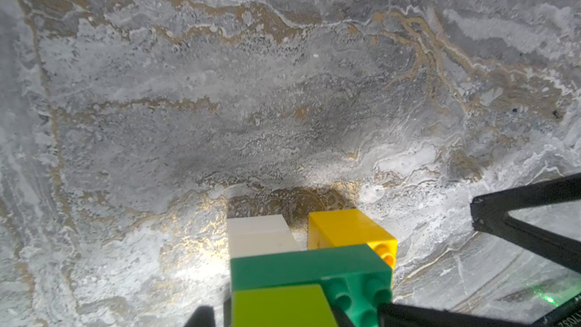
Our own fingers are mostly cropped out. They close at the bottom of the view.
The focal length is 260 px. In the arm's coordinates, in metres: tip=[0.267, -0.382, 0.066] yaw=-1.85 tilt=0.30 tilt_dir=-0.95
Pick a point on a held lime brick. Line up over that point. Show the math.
Held lime brick: at (280, 312)
Spot straight below the gripper: (270, 323)
Offset right in the picture ≈ -0.001 m
Offset up in the picture ≈ 0.017 m
Picture right, in the arm's axes = (cos(yaw), sin(yaw)) = (cos(-1.85), sin(-1.85)) = (-0.276, -0.961)
Picture up, in the arm's axes = (-sin(yaw), cos(yaw)) = (0.961, -0.276)
Move = offset right · picture right + offset up · picture up = -0.001 · (-0.276, -0.961) + 0.017 · (0.961, -0.276) = (0.017, -0.004) m
Goal = tip + move = (0.267, -0.382) + (0.017, -0.004) = (0.284, -0.386) m
Length of the move = √(0.017² + (-0.004)²) = 0.017 m
Already lined up (within 0.02 m)? 0.017 < 0.02, so yes
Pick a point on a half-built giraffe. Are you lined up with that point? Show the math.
Half-built giraffe: at (301, 268)
Spot straight below the gripper: (270, 323)
Offset right in the picture ≈ 0.011 m
Offset up in the picture ≈ 0.019 m
Picture right, in the arm's axes = (cos(yaw), sin(yaw)) = (cos(-1.85), sin(-1.85)) = (-0.276, -0.961)
Picture up, in the arm's axes = (-sin(yaw), cos(yaw)) = (0.961, -0.276)
Move = offset right · picture right + offset up · picture up = 0.011 · (-0.276, -0.961) + 0.019 · (0.961, -0.276) = (0.015, -0.016) m
Goal = tip + move = (0.267, -0.382) + (0.015, -0.016) = (0.282, -0.398) m
Length of the move = √(0.015² + (-0.016)²) = 0.022 m
Lined up (within 0.02 m)? 0.022 ≥ 0.02, so no
